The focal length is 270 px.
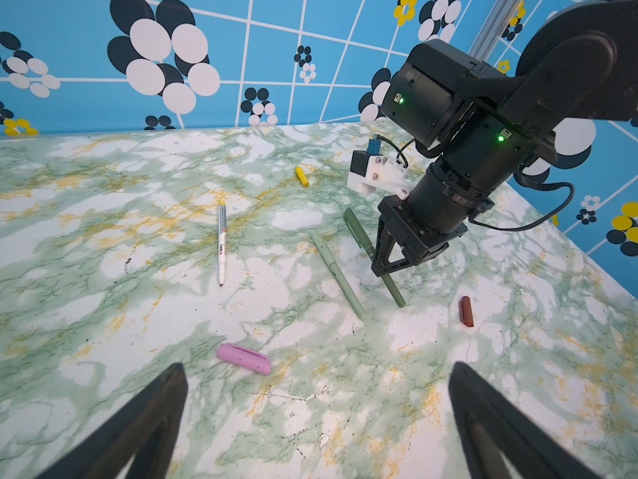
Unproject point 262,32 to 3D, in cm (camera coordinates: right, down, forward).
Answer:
(-10.3, -35.0, 46.2)

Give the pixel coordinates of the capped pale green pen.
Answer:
(338, 274)

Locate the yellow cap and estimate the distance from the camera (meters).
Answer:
(302, 176), 0.474 meters

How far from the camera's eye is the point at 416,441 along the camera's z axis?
0.29 m

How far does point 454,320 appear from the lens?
38.5 cm

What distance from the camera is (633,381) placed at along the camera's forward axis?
39.6 centimetres

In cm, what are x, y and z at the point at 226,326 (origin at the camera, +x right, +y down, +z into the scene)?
(-10.5, 9.0, 31.0)

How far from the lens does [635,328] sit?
0.46 metres

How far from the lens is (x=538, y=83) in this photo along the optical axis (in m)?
0.17

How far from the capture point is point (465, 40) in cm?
66.7

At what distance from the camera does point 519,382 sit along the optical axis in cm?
35.4

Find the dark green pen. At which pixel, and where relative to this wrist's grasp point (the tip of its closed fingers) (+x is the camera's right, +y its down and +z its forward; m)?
(392, 290), offset (0.102, 0.018, 0.272)

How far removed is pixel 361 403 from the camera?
297 millimetres

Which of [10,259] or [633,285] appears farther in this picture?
[633,285]

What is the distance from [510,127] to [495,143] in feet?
0.05

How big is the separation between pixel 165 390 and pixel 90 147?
486mm

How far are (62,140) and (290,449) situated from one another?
518 millimetres

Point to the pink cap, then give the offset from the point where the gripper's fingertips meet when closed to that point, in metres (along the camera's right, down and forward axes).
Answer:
(244, 358), offset (-0.075, 0.069, 0.187)

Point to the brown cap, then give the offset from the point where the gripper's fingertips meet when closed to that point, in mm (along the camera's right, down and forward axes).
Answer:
(466, 310), offset (212, 48, 293)

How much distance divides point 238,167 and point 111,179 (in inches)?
7.35

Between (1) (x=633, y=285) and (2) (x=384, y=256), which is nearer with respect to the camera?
(2) (x=384, y=256)

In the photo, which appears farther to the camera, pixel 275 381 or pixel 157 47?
pixel 157 47
